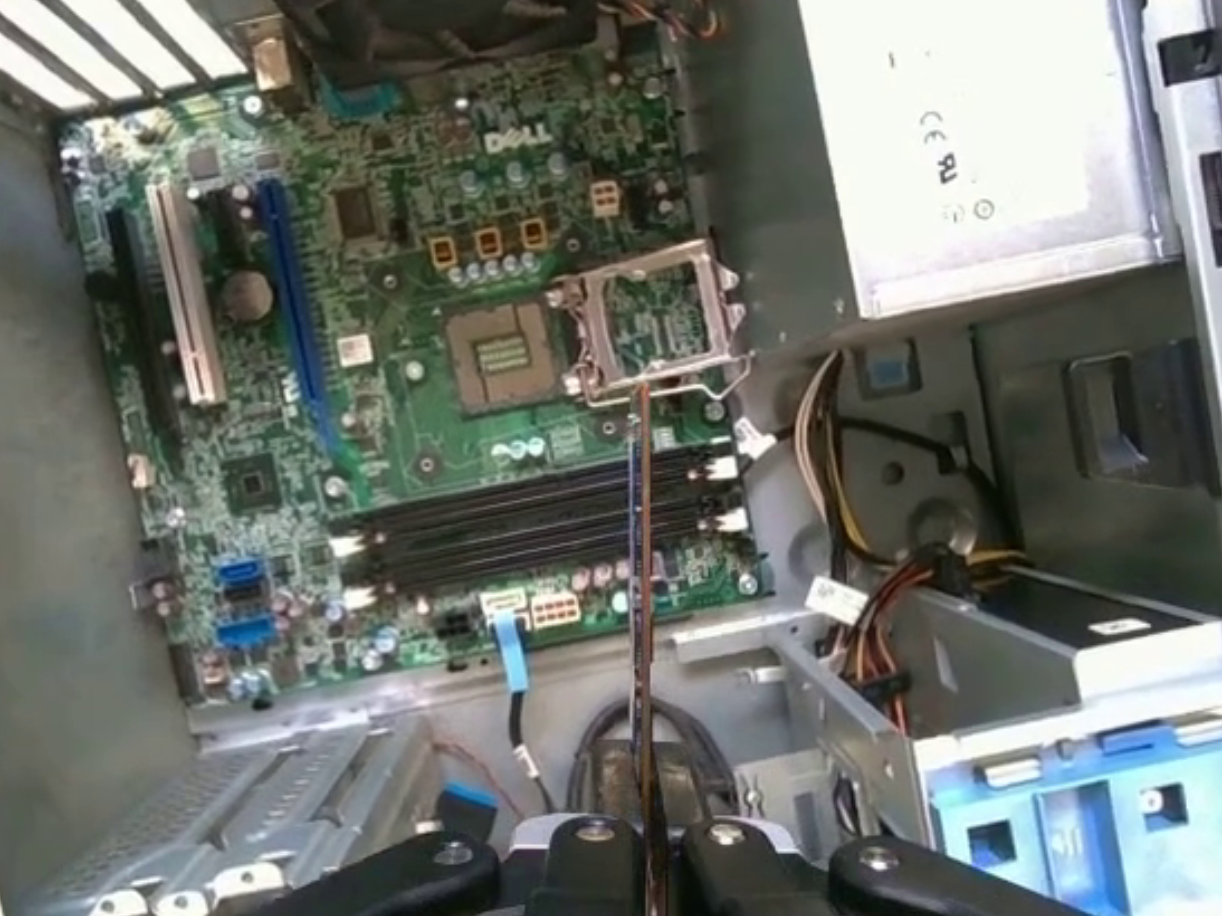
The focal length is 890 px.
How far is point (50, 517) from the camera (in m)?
0.304
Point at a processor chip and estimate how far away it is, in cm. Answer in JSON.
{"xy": [501, 354], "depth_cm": 35.5}
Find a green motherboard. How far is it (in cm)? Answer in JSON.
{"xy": [387, 229], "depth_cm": 35.2}
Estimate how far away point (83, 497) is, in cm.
32.8
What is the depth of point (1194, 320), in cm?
21.9
